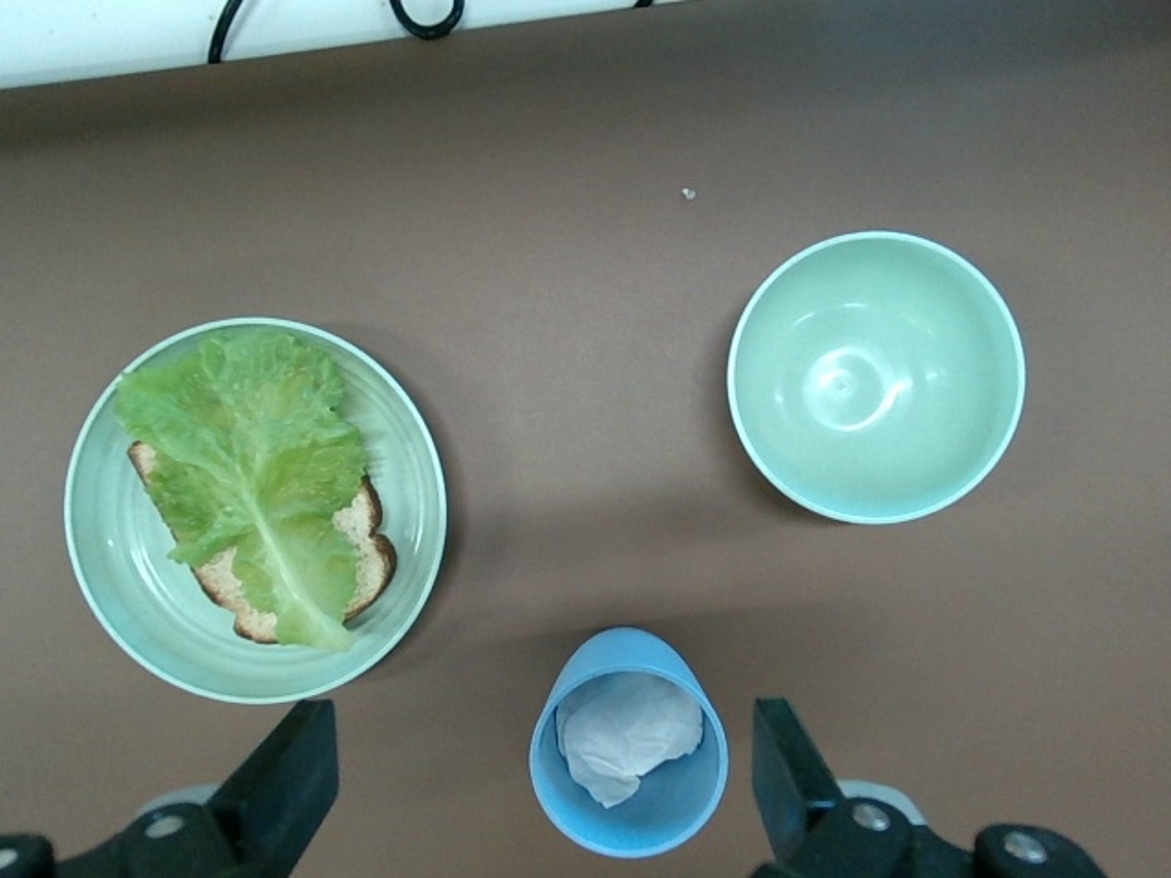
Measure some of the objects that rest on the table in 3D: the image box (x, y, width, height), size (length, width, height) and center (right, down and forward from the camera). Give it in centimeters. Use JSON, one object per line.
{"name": "blue plastic cup", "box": [529, 627, 199, 231], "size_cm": [8.2, 8.1, 8.8], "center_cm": [2.0, 13.5, 33.8]}
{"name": "light green bowl", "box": [728, 230, 297, 293], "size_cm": [13.2, 13.0, 5.2], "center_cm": [13.7, -2.9, 35.2]}

